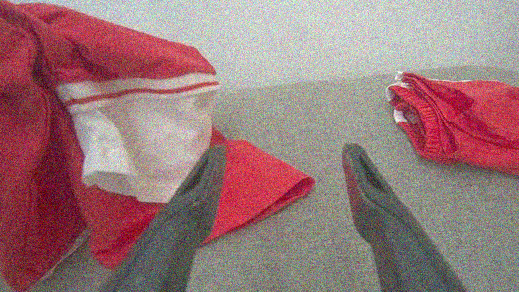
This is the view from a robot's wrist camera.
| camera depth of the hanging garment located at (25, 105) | 185 mm |
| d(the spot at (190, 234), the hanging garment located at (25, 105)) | 165 mm |
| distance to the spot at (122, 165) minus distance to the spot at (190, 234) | 111 mm |
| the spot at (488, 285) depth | 169 mm |
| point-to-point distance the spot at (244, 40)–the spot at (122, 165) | 442 mm |
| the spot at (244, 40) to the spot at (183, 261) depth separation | 497 mm |
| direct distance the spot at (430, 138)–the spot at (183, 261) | 235 mm |
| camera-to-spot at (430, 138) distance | 238 mm |
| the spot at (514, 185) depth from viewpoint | 219 mm |
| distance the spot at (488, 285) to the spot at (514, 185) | 102 mm |
